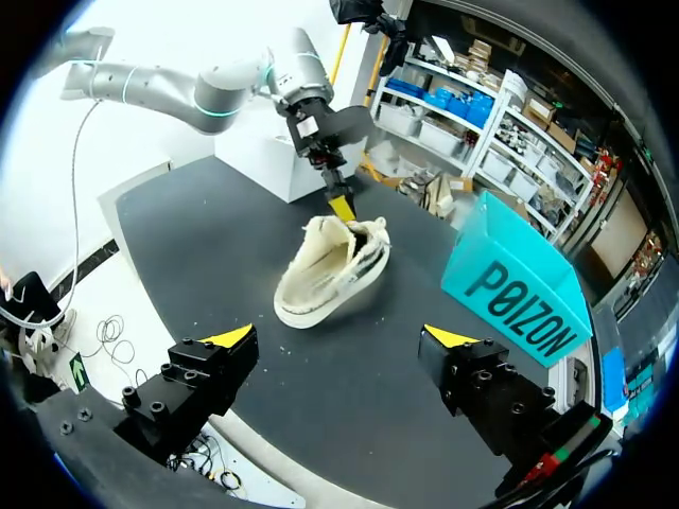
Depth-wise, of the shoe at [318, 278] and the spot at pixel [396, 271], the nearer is the shoe at [318, 278].
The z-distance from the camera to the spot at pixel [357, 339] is 12.4 inches.
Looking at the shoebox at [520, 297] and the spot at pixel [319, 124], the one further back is the shoebox at [520, 297].
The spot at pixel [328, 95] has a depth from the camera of 11.3 inches.
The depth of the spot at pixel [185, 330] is 9.9 inches.
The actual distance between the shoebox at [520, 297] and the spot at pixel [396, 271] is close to 10.4 inches.
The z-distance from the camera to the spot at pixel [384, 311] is 14.3 inches.
